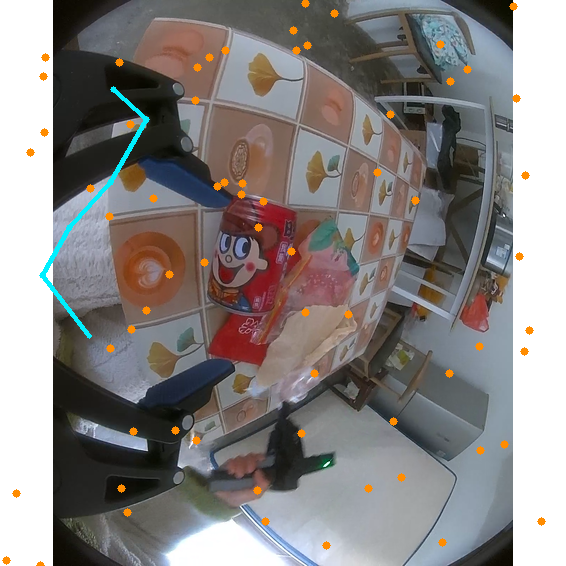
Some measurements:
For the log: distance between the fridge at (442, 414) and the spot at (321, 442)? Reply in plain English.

approx 1.128 m

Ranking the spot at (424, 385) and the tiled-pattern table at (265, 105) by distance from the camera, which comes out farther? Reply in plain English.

I'd go with the spot at (424, 385).

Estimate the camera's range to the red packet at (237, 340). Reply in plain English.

The camera is 0.257 m from the red packet at (237, 340).

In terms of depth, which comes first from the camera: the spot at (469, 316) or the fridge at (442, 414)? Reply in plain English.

Looks like the spot at (469, 316).

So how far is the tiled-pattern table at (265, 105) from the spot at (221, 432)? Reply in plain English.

Around 0.488 m.

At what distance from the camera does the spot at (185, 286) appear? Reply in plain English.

0.190 m.

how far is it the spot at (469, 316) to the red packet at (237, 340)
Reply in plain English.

roughly 1.317 m

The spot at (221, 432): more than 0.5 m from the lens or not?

no

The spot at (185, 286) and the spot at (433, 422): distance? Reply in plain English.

2.289 m

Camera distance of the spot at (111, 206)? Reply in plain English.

That's 0.117 m.

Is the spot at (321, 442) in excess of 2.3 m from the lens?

no

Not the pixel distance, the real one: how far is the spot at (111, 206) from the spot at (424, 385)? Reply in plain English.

Estimated: 2.307 m.

